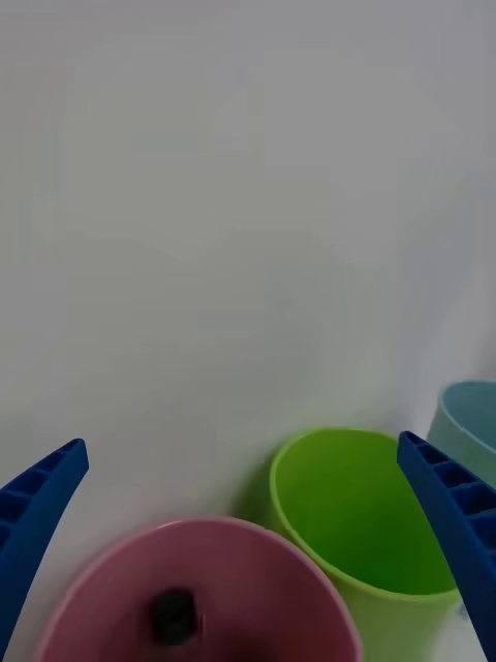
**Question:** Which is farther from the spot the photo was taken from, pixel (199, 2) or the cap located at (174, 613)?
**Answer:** cap located at (174, 613)

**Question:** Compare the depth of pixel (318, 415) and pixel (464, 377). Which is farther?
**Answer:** pixel (464, 377)

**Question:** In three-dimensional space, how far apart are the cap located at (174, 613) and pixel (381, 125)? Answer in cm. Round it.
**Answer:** 38

